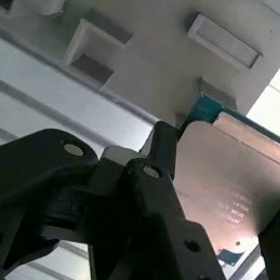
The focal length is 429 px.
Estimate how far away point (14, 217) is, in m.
0.085
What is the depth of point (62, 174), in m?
0.095
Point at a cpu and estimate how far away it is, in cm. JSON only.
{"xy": [234, 194], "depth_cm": 14.5}
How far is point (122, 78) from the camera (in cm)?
33.7
